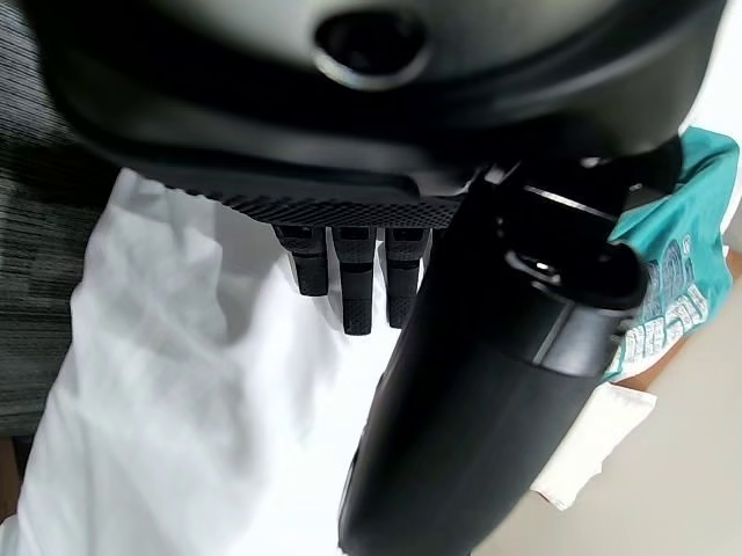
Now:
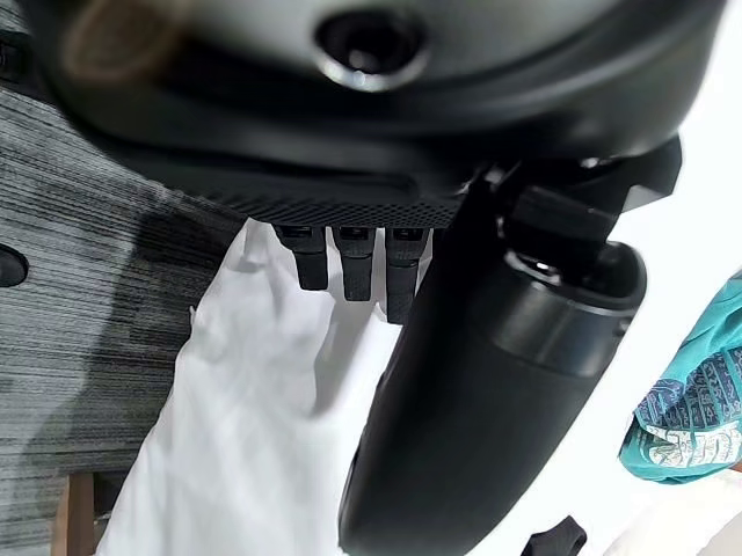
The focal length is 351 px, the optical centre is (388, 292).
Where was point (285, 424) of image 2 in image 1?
[196, 354]
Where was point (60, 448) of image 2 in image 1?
out of view
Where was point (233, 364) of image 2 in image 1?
[135, 299]
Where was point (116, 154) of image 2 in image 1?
on the gripper
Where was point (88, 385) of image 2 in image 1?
out of view
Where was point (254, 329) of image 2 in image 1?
[153, 261]
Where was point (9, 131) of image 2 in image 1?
out of view
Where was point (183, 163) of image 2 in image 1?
on the gripper
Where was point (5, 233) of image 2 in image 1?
out of view
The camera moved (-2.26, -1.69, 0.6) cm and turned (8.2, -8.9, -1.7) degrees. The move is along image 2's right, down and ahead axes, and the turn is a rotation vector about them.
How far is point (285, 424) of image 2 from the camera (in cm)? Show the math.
Match in image 1: (196, 354)
Lens distortion: small
Without the rotation = (196, 354) rotated by (-8.2, 8.9, 1.7) degrees = (254, 396)
Shift in x = 254 - 285 = -31 px
Pixels from centre = 254 - 388 = -134 px
Depth = (focal length * move right - pixels from centre * move ahead) / shift = (351 * (-2.26) - (-134) * 0.6) / (-31) = (-793.26 - (-80.4)) / (-31) = -712.86 / (-31) = 23.0 cm
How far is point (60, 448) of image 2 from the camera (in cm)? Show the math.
Match in image 1: out of view, so can't triangulate
Depth by eye ~ 77.6 cm
